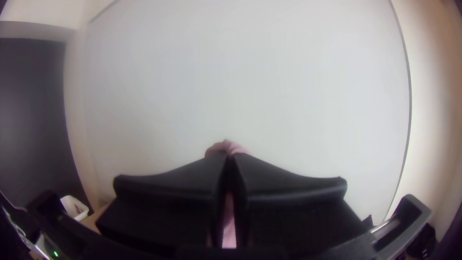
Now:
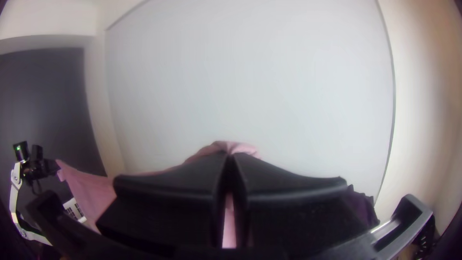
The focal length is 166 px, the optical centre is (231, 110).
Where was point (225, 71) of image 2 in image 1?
[215, 73]
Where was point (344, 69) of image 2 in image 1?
[363, 78]
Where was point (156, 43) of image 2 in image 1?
[135, 36]
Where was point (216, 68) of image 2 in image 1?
[204, 68]
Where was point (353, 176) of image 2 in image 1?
[362, 203]
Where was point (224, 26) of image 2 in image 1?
[218, 16]
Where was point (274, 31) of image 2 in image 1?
[281, 25]
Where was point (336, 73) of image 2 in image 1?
[354, 82]
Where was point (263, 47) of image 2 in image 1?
[267, 45]
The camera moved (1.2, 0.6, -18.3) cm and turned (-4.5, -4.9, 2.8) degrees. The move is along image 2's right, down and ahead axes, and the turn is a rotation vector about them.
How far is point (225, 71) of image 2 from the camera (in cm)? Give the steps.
In image 1: (215, 73)
Lens distortion: small
Without the rotation = (215, 73) rotated by (4.5, 4.9, -2.8) degrees = (227, 60)
Shift in y = 60 - 71 = -11 px
Pixels from centre = 60 - 110 = -50 px
Depth = (focal length * move down - pixels from centre * move ahead) / shift = (166 * 0.6 - (-50) * (-18.3)) / (-11) = (99.6 - 915) / (-11) = -815.4 / (-11) = 74.1 cm
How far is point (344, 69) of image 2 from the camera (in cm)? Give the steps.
In image 1: (363, 78)
Lens distortion: too large to triangulate
Depth ≈ 56.8 cm
